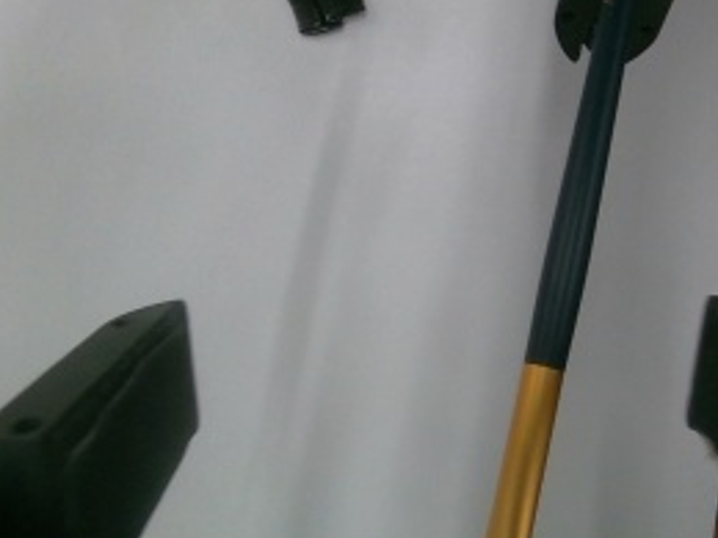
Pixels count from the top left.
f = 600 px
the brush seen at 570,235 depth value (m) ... 0.11
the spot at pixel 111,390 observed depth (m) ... 0.07
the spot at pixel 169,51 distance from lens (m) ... 0.21
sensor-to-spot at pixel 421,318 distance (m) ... 0.19
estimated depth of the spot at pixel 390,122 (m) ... 0.21
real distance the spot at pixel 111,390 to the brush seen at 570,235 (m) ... 0.08
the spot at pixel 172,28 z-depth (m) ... 0.21
